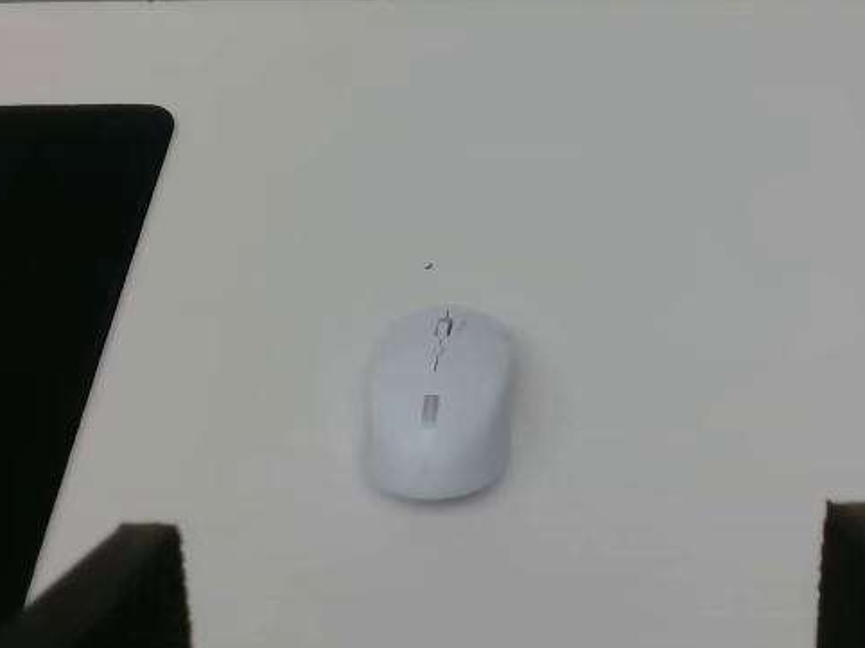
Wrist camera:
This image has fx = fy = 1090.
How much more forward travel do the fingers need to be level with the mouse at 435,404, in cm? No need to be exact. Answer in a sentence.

Measured along the approach axis, the fingertips are short of the mouse at 435,404 by 28 cm.

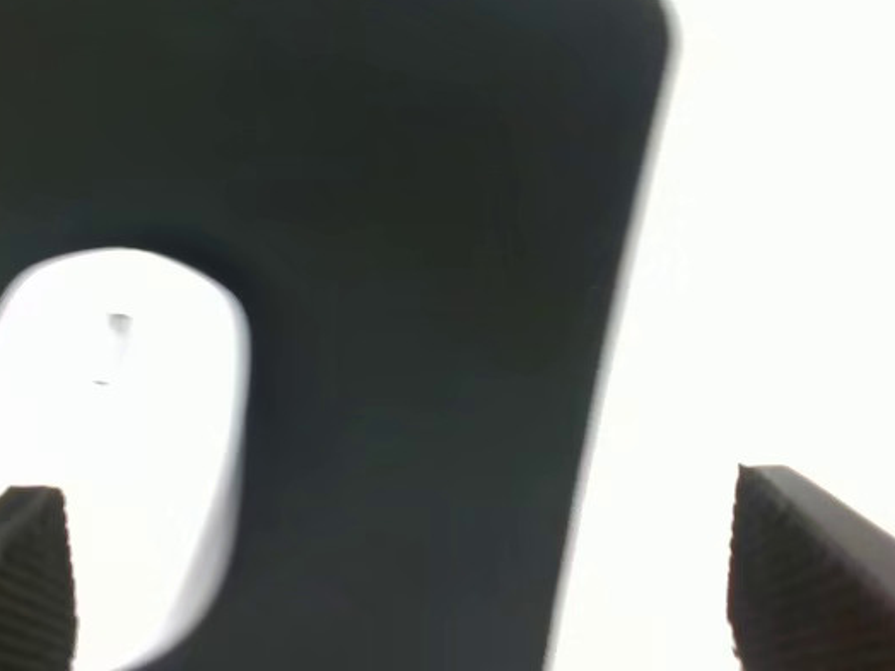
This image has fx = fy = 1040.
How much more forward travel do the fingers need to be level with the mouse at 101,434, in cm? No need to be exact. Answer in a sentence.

Measured along the approach axis, the fingertips are short of the mouse at 101,434 by 13 cm.

